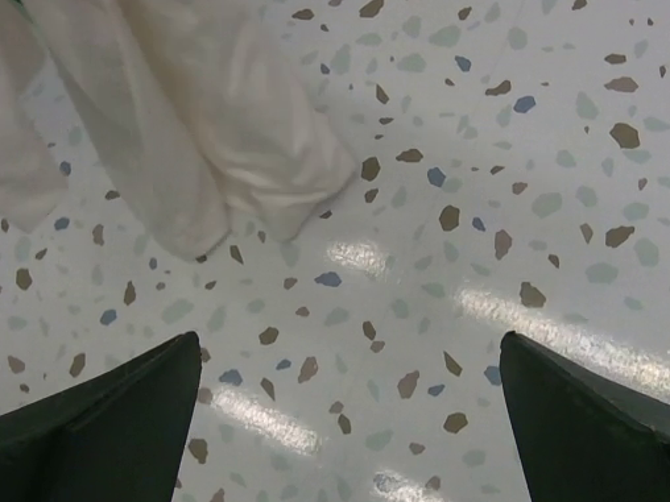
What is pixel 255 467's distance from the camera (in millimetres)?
358

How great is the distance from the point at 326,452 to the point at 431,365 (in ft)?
0.308

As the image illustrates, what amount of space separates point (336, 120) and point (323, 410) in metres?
0.219

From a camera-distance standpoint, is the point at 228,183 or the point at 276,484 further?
the point at 228,183

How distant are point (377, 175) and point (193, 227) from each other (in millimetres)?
143

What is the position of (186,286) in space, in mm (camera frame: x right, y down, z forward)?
(-115, 28, 408)

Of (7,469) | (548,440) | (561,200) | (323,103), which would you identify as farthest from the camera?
(323,103)

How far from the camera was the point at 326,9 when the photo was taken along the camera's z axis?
0.437m

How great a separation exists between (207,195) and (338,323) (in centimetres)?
13.4

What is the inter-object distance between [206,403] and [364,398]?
120 mm

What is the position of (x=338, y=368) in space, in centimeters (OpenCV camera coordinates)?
(0.2, 8.2, 36.0)

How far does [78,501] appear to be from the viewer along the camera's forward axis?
8.3 cm

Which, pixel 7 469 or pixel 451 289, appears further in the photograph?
pixel 451 289

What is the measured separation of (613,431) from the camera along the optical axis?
0.269 feet

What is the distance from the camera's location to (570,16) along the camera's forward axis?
37.9cm

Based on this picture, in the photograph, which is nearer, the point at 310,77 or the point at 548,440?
the point at 548,440

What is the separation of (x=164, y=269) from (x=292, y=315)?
0.116 metres

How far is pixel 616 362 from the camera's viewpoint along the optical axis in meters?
0.314

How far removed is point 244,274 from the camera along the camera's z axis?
397 millimetres

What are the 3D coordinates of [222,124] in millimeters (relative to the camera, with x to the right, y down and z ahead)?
(-71, -80, 337)

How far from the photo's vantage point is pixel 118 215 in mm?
442

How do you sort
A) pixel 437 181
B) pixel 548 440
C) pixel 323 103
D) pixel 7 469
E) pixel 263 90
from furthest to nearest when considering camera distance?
1. pixel 323 103
2. pixel 437 181
3. pixel 263 90
4. pixel 548 440
5. pixel 7 469

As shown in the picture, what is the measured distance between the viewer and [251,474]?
14.07 inches
